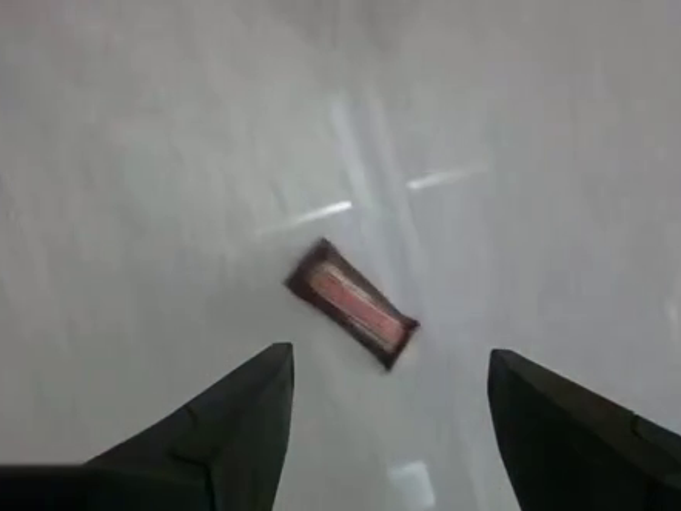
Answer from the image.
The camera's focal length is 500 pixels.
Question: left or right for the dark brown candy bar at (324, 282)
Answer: left

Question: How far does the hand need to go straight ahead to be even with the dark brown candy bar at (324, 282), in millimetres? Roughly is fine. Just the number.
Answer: 190

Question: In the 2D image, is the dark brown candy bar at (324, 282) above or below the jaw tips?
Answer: above

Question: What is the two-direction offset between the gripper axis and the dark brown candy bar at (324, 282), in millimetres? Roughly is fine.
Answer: left: 26 / down: 54

